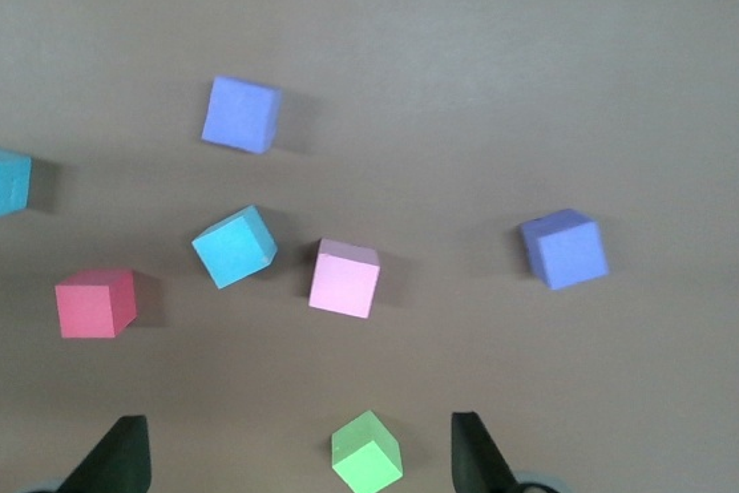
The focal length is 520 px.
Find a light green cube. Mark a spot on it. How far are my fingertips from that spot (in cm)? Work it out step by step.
Where the fingertips would meet: at (301, 420), depth ≈ 16.4 cm
Light green cube: at (366, 455), depth ≈ 58.5 cm
Ahead = object depth - fingertip depth = 58.5 - 16.4 = 42.1 cm
Right of the fingertips ≈ 4.6 cm
Down from the fingertips ≈ 19.4 cm
Distance = √(ahead² + right² + down²) = √(42.1² + 4.6² + 19.4²) = 46.6 cm
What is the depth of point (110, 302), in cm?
53.8
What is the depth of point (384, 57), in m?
0.527
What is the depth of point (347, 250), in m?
0.554
